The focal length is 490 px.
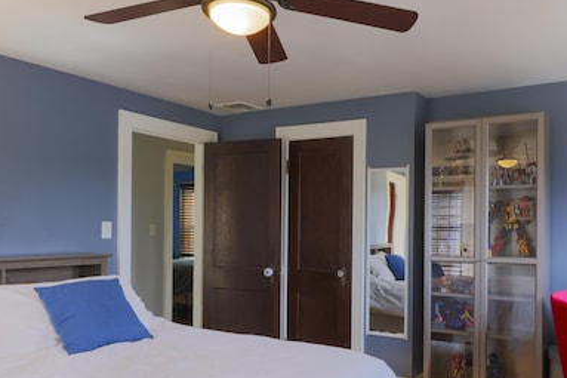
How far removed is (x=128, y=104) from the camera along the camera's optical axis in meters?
4.03

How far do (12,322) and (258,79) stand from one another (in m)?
2.11

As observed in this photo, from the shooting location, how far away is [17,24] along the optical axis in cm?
288

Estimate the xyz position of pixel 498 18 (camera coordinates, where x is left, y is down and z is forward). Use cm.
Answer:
(-107, -84, 242)

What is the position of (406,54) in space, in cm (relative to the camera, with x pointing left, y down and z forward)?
(-74, -80, 296)

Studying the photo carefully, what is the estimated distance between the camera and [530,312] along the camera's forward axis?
313 centimetres

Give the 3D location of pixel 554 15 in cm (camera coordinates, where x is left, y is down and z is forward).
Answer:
(-132, -85, 234)

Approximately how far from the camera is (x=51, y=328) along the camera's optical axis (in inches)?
103

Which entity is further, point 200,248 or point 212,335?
point 200,248

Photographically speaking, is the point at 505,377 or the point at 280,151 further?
the point at 280,151

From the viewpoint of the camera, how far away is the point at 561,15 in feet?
7.66

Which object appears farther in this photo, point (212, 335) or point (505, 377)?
point (505, 377)

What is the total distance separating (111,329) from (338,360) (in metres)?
1.23

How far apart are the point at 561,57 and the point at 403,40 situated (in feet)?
3.35

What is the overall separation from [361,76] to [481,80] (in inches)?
33.7

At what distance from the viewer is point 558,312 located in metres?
2.56

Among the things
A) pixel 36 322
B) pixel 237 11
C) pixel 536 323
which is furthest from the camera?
pixel 536 323

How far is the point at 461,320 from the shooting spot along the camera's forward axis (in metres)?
3.42

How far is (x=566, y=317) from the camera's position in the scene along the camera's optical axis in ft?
8.24

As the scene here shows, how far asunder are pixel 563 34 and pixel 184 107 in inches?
120

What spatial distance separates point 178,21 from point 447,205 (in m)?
2.13

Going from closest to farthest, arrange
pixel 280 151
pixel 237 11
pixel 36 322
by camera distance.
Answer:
pixel 237 11
pixel 36 322
pixel 280 151

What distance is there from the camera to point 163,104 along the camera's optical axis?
4322 millimetres
